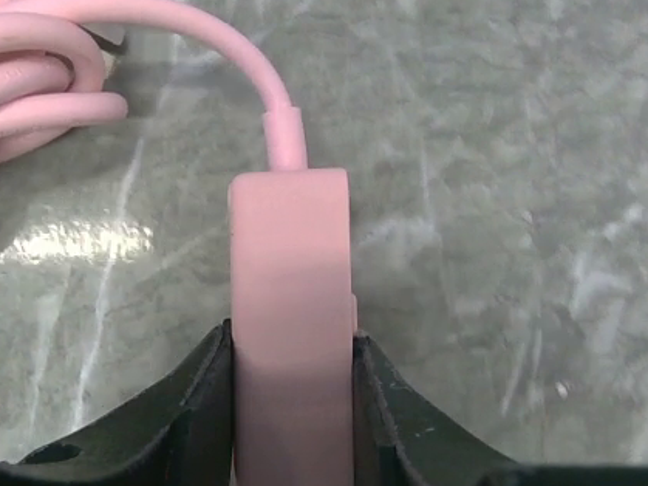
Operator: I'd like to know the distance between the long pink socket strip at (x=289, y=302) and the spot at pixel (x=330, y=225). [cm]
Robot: 1.9
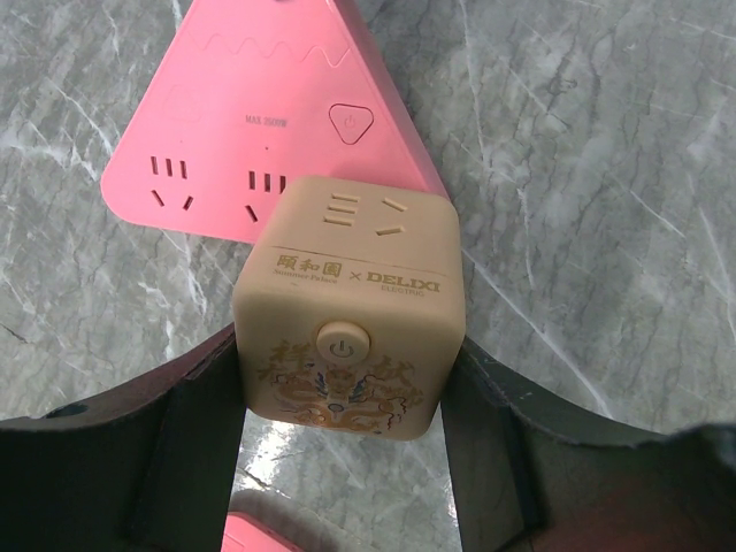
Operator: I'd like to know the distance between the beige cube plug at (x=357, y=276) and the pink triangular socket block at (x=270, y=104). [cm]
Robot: 8.9
